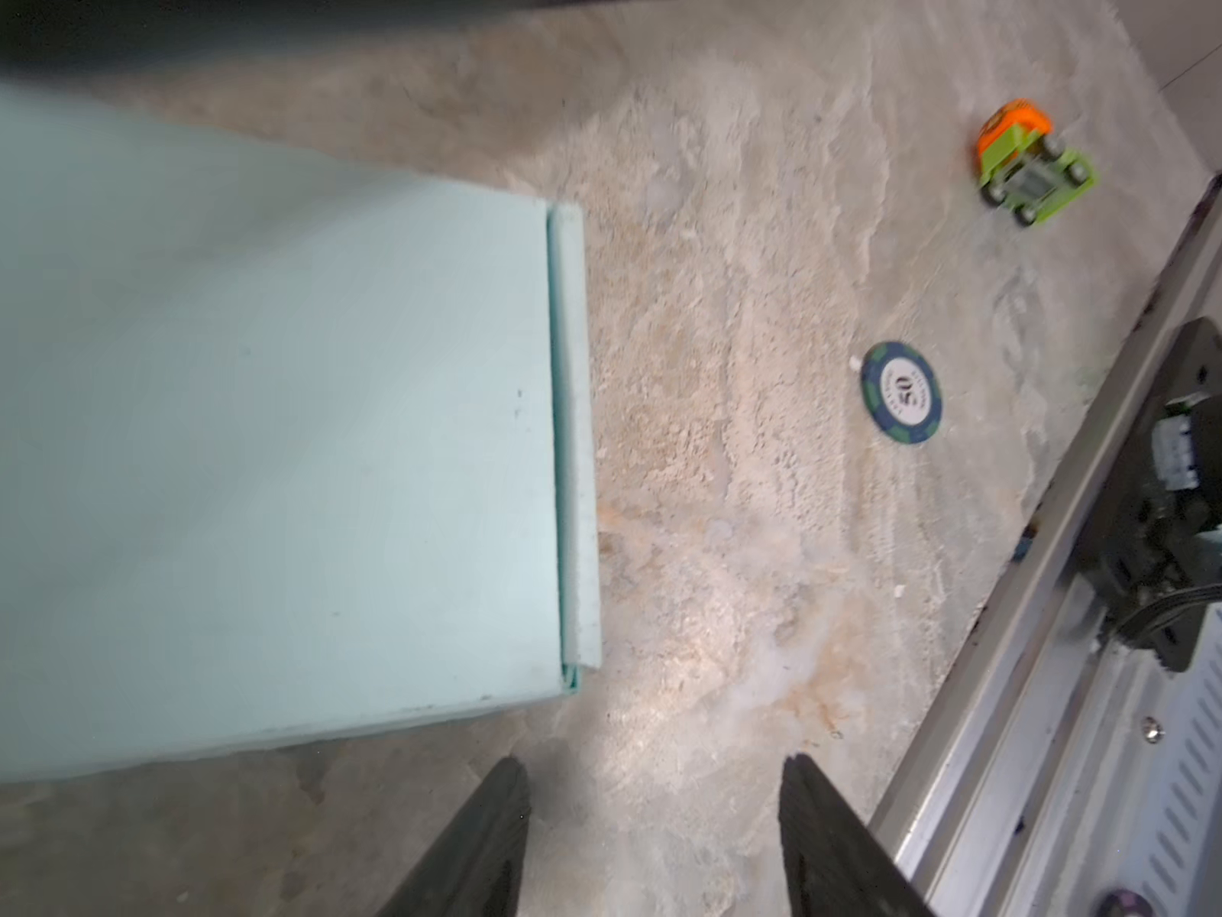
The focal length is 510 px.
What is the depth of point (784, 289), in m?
0.197
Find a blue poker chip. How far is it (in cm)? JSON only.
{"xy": [900, 383], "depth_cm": 20.7}
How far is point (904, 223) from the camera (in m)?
0.231
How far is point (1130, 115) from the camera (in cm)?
33.8
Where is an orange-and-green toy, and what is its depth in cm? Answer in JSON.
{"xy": [1037, 173], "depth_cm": 24.4}
